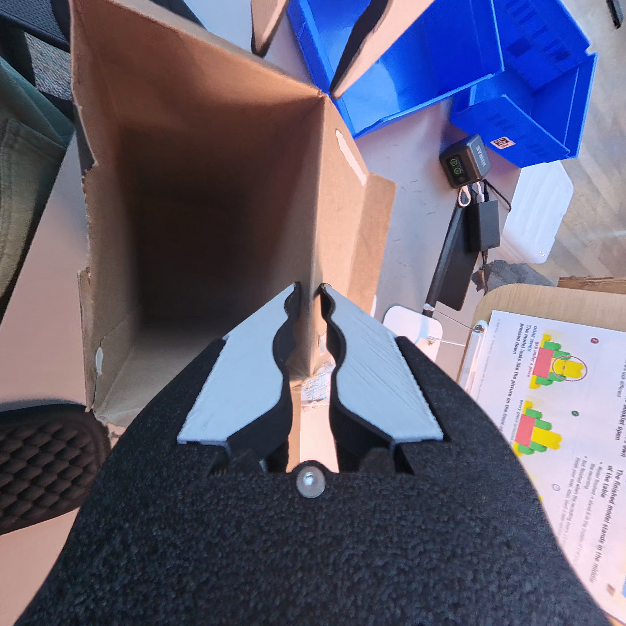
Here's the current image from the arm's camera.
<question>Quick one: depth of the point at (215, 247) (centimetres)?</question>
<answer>30.6</answer>
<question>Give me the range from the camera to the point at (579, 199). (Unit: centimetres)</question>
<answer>218.7</answer>
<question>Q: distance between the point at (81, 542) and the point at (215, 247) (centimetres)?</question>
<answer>29.4</answer>
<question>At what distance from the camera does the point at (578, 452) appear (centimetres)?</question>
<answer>29.3</answer>
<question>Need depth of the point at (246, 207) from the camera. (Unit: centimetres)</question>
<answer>25.4</answer>
